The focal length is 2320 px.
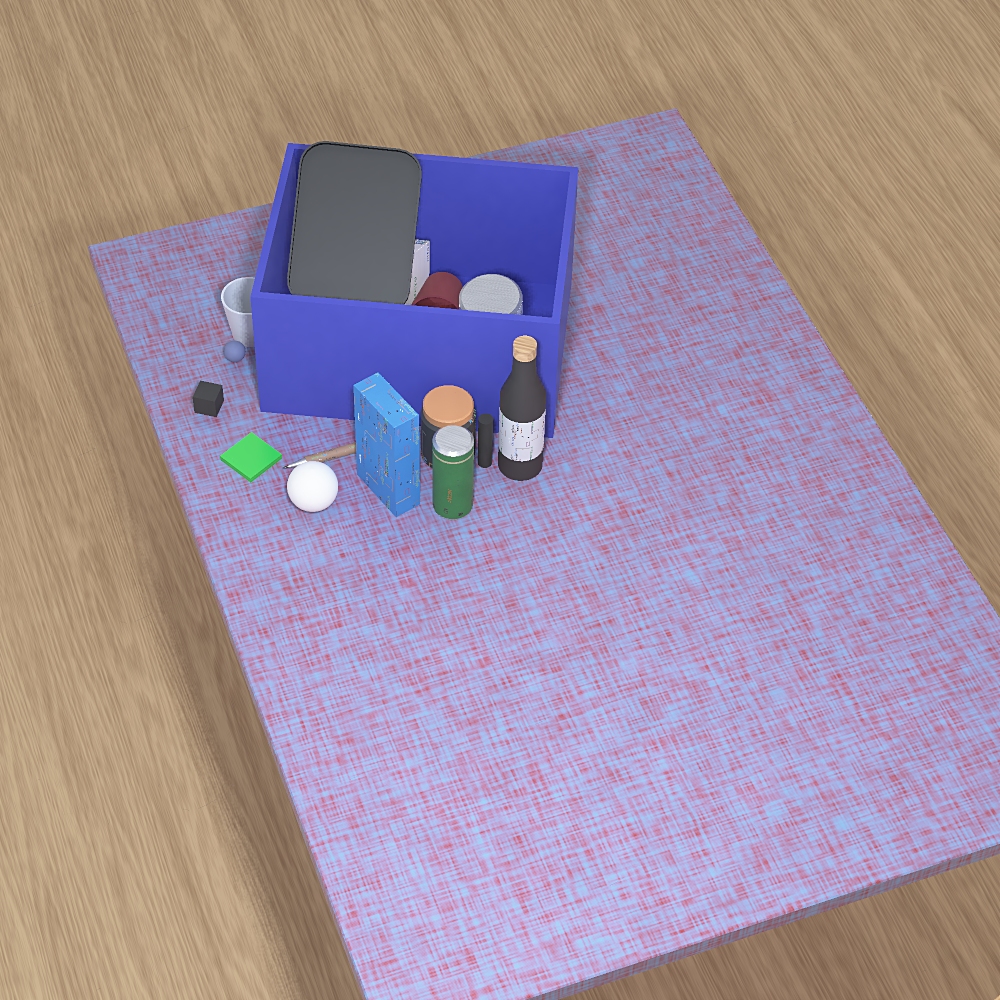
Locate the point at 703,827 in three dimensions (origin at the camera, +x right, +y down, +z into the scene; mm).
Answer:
(241, 388, 2740)

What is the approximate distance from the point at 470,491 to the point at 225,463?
1.115 feet

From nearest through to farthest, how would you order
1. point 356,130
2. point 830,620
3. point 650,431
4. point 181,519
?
1. point 830,620
2. point 650,431
3. point 181,519
4. point 356,130

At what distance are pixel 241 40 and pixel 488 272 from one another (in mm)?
1523

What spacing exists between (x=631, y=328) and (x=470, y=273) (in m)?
0.25

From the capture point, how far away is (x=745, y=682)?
9.439ft

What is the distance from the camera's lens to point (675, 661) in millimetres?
2895

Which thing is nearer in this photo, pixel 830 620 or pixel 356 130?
pixel 830 620

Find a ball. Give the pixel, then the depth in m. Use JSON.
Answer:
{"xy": [234, 351], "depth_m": 3.187}

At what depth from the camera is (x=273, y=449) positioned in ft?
10.16

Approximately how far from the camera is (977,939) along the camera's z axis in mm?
3351

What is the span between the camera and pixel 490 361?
302.8cm

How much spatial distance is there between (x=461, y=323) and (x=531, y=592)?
357 millimetres

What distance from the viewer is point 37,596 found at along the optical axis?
3717mm

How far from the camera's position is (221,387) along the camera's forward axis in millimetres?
3137

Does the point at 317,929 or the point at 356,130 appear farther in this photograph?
the point at 356,130

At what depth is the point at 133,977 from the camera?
10.778ft

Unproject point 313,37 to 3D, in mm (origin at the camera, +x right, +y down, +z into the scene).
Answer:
(-373, -925, 4632)
